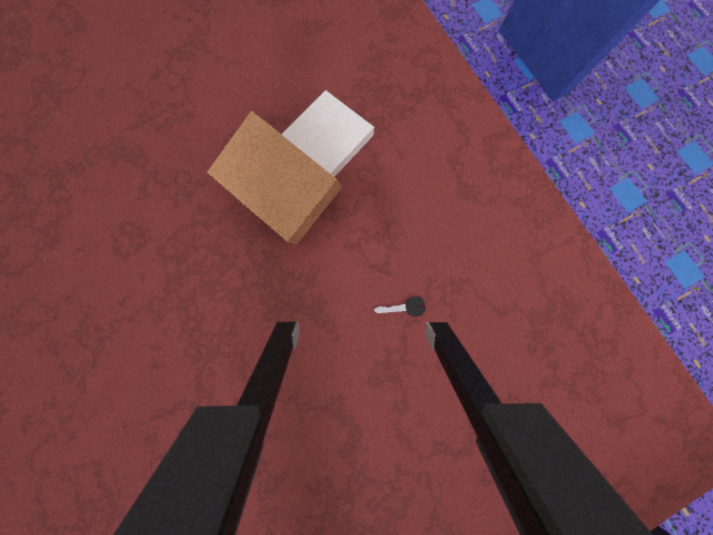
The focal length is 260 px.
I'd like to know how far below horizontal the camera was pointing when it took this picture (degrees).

approx. 80°

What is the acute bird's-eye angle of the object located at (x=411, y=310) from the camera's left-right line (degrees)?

approx. 5°

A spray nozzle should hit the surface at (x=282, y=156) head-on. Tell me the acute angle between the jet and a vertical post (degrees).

approx. 13°

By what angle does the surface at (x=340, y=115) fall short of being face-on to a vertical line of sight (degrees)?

approx. 0°

